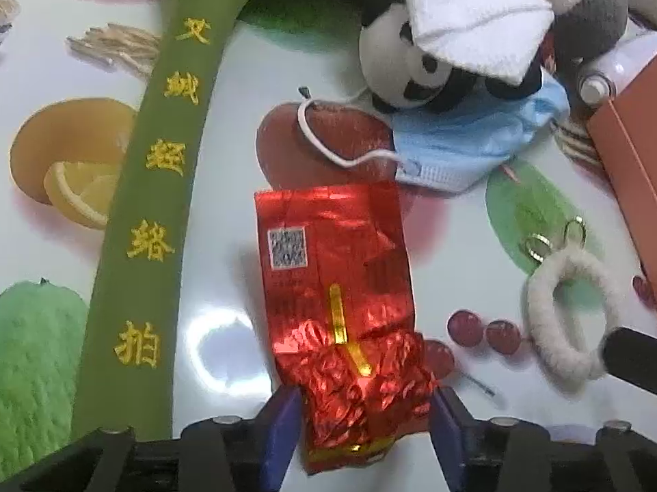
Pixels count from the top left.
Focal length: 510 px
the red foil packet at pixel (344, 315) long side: 101 millimetres.
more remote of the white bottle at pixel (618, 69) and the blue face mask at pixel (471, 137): The white bottle.
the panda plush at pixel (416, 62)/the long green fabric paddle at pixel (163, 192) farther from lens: The panda plush.
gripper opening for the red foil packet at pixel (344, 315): 52 millimetres.
